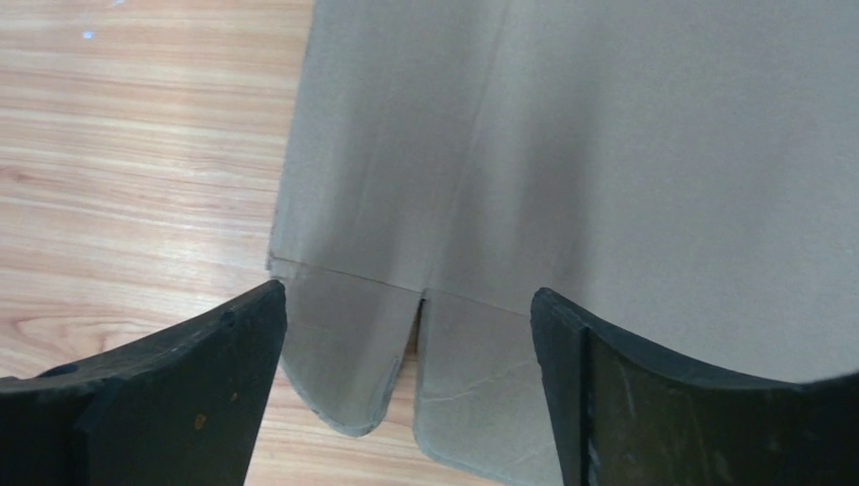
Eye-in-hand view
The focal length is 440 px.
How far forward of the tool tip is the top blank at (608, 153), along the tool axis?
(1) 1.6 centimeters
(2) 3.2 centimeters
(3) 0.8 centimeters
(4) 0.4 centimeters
(2) 3.2 centimeters
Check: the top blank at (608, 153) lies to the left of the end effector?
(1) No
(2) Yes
(1) No
